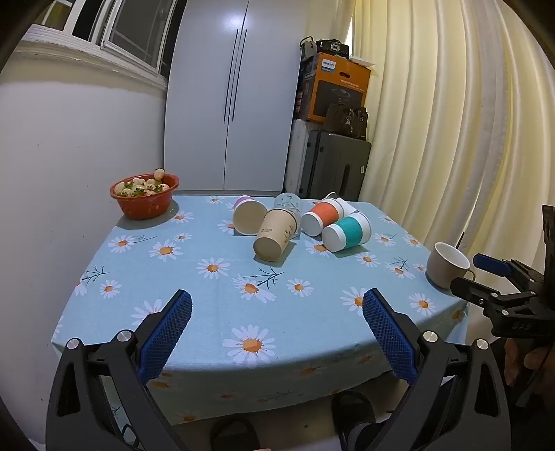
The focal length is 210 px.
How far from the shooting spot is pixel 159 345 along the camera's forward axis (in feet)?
0.220

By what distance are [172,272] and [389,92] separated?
1.486 meters

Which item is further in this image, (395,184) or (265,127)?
(265,127)

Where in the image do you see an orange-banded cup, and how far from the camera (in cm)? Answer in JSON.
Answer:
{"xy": [323, 216], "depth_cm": 45.7}

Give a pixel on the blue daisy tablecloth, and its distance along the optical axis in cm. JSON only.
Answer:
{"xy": [215, 312], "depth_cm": 26.2}

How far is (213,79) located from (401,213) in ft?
5.214

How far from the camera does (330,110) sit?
4.046 ft

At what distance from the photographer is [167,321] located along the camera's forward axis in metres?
0.077

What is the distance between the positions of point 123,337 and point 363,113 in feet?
5.144

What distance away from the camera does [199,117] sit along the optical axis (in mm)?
1371

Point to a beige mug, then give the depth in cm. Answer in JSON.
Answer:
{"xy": [447, 265], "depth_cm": 32.0}

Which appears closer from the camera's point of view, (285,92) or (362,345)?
(362,345)

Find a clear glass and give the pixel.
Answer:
(288, 205)

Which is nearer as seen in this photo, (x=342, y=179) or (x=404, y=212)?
(x=404, y=212)

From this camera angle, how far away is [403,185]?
1.076 metres

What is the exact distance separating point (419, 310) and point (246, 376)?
0.297 m

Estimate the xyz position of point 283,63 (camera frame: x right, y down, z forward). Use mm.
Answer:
(35, -1309, 1284)

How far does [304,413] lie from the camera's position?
442 mm

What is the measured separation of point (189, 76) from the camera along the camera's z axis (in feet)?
3.869

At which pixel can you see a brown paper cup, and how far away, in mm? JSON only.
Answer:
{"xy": [273, 233], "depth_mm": 361}

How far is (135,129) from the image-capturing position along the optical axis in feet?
2.926

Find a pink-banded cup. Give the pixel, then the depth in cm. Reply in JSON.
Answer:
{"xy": [246, 216], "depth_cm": 42.9}

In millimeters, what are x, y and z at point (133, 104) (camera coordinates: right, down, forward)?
(-762, -668, 778)
